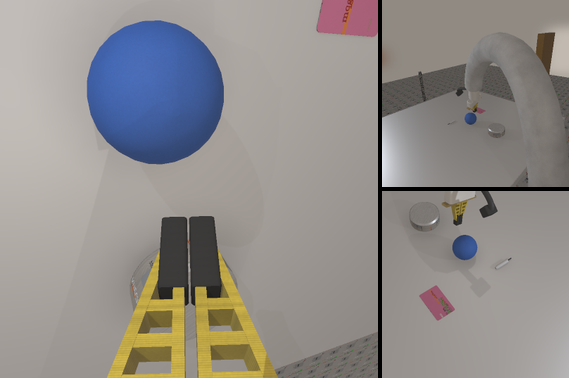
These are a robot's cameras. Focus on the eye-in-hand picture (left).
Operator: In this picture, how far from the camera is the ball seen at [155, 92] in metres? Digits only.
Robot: 0.112
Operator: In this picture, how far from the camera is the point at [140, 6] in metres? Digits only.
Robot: 0.153
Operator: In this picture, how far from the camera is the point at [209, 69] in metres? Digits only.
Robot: 0.122
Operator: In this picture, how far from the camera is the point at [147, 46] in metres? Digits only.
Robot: 0.112
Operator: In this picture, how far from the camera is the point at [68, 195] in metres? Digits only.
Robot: 0.186
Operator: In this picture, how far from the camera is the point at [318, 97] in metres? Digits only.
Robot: 0.215
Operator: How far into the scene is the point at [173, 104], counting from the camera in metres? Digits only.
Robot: 0.114
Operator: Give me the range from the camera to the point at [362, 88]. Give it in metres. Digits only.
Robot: 0.225
